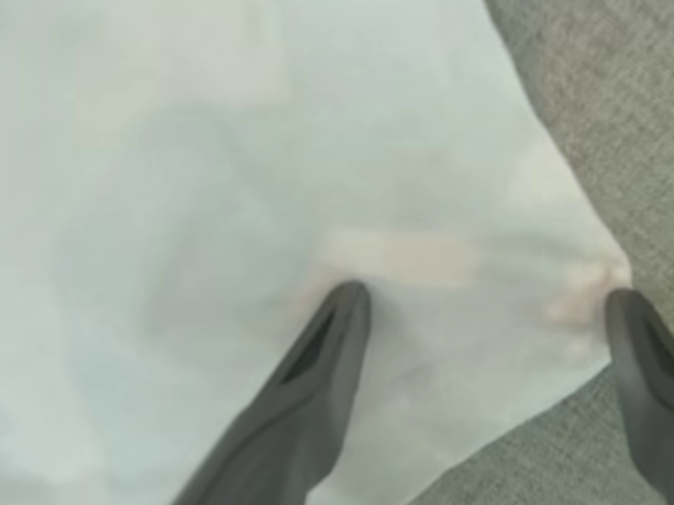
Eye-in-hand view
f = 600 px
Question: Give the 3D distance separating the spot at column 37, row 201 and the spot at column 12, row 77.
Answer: 1.9 centimetres

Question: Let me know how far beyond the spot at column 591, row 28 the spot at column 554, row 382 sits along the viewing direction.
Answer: 2.2 centimetres

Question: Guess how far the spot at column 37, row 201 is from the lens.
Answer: 10.2 centimetres

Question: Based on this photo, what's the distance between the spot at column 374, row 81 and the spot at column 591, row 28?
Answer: 3.1 centimetres

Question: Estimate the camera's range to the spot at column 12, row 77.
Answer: 9.5 centimetres

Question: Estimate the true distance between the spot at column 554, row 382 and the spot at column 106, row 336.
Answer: 7.7 centimetres

